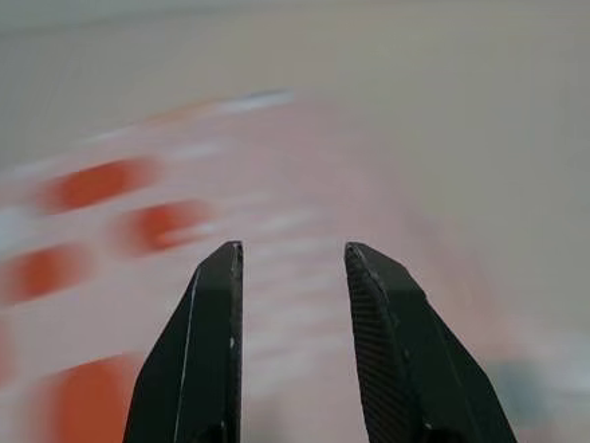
- depth reading for the spot at pixel (267, 296): 316 mm.
- the spot at pixel (65, 310) distance from lens: 306 mm.
- farther from lens, the spot at pixel (309, 228) or the spot at pixel (70, 340): The spot at pixel (309, 228).
- the spot at pixel (239, 108) camera range: 452 mm.
- range to the spot at pixel (98, 364): 288 mm.
- viewer distance to the spot at pixel (56, 407): 276 mm.
- real distance the spot at pixel (267, 296) to the spot at pixel (56, 407): 125 mm.
